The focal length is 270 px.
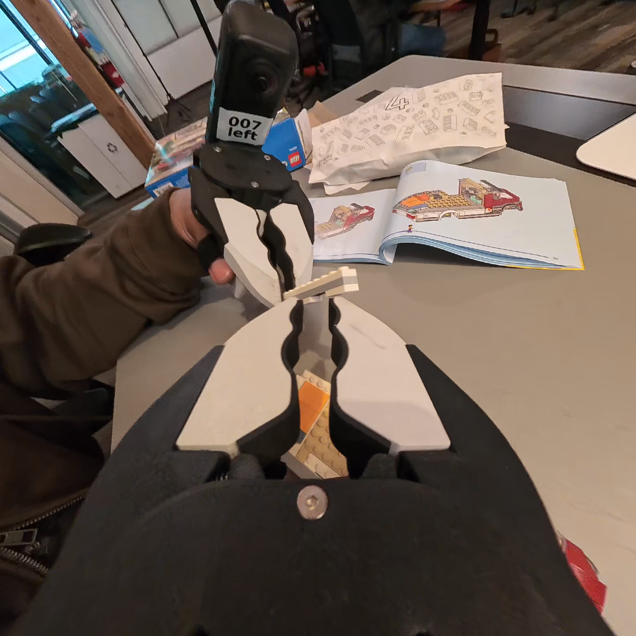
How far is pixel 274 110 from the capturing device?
194 millimetres

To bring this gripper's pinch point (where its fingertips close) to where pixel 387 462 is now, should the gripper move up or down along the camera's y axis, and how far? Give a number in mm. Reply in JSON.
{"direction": "down", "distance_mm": 41}

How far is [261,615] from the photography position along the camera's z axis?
0.04 metres

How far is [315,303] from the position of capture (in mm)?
291

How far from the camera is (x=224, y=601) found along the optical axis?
39mm

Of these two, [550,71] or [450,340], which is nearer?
[450,340]

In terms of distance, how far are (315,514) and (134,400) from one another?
12.30 inches

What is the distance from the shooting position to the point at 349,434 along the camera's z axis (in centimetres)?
7.0

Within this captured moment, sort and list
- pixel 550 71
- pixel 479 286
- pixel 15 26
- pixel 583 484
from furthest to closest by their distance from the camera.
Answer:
1. pixel 15 26
2. pixel 550 71
3. pixel 479 286
4. pixel 583 484

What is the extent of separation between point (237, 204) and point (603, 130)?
0.43m

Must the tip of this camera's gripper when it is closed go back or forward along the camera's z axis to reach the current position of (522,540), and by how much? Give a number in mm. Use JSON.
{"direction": "back", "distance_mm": 96}

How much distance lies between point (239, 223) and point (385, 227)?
0.613 ft

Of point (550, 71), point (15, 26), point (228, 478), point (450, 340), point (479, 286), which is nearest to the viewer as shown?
point (228, 478)

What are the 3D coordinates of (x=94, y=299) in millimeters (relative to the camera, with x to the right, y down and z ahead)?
(-245, -20, 293)

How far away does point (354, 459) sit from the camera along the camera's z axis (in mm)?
75

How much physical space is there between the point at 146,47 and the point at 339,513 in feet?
22.86

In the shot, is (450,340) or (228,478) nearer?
(228,478)

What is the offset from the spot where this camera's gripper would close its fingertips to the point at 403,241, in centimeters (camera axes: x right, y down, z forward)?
(8.3, -6.5, 11.2)

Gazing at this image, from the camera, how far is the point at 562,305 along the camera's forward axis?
21.3cm

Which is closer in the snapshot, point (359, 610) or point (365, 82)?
point (359, 610)

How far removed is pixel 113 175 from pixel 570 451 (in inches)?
165.69

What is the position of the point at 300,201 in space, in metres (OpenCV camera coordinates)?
(-0.015, -0.097, 0.221)

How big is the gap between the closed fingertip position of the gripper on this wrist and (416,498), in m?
0.10

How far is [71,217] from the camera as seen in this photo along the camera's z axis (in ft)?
10.35

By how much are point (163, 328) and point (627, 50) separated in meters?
3.38

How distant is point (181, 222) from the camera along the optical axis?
0.809ft

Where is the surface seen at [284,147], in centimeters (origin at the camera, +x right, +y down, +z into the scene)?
(-5.5, -28.3, 44.3)
